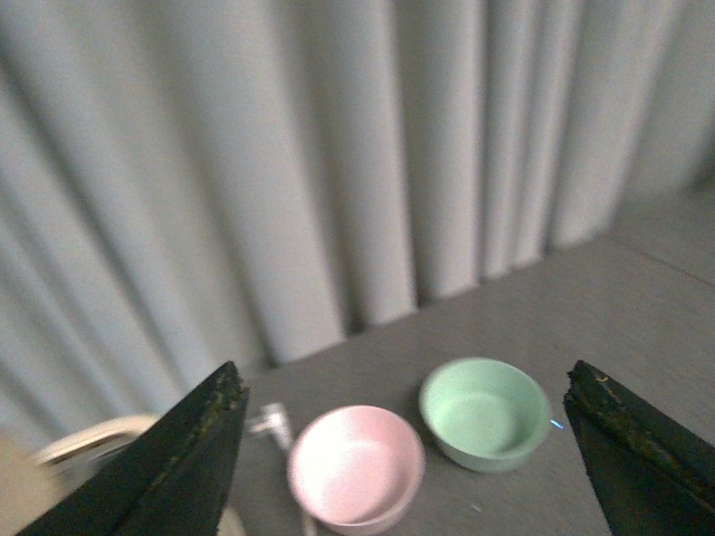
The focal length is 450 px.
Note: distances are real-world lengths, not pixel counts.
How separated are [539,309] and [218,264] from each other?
431 millimetres

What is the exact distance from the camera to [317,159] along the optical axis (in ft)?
1.557

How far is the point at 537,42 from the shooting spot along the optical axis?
1.616 feet

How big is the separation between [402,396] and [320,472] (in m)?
0.134

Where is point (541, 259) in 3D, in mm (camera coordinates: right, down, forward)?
(298, -24, 721)

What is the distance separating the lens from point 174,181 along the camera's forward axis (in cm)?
42.5

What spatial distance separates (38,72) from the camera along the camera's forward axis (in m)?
0.328

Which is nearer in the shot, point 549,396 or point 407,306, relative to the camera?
point 549,396

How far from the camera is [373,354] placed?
0.588 m

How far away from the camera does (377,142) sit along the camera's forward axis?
46.0 centimetres

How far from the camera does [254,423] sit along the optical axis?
1.681 feet

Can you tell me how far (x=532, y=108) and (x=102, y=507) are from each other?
0.585 metres

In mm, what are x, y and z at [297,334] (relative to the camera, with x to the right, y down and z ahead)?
(-74, 75, 557)

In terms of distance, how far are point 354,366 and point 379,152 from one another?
0.270 metres

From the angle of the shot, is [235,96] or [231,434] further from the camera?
[235,96]

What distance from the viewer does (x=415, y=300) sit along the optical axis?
24.56 inches

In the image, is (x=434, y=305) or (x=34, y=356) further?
(x=434, y=305)

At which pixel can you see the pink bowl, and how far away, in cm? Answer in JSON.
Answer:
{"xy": [358, 467], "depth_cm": 44.2}
